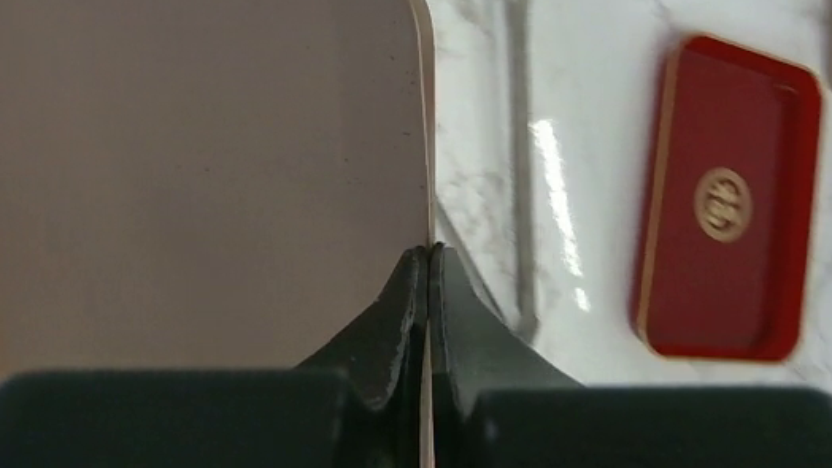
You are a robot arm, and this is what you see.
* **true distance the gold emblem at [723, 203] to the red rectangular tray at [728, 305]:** 8 cm
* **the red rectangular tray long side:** 24 cm
